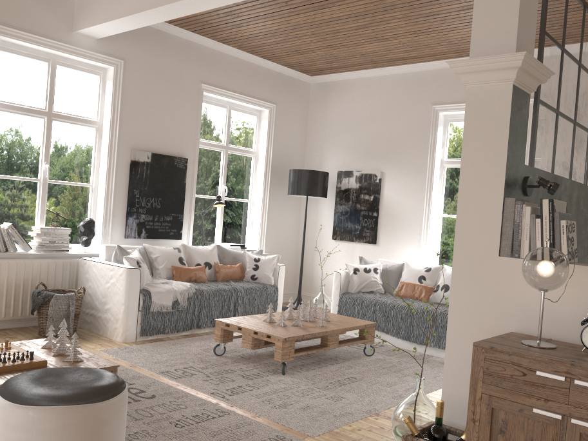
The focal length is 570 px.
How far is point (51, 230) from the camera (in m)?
5.329
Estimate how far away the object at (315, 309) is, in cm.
508.4
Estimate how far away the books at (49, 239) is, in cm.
535.0
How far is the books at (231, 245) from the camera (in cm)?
705.3
